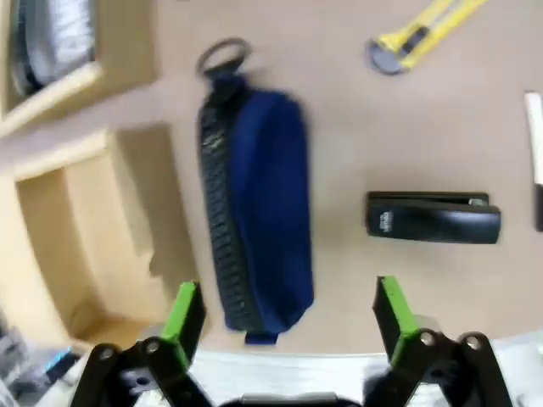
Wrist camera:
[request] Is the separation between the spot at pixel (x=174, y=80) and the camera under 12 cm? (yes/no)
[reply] No
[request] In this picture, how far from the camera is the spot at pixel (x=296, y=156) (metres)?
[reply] About 0.243 m
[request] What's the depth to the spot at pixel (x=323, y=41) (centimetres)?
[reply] About 23.6 cm
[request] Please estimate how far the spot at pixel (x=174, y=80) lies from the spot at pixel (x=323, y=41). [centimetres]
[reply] About 14.9 cm
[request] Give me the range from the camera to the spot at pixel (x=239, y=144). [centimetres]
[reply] About 19.5 cm
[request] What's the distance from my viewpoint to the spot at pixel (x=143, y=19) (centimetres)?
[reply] About 25.5 cm
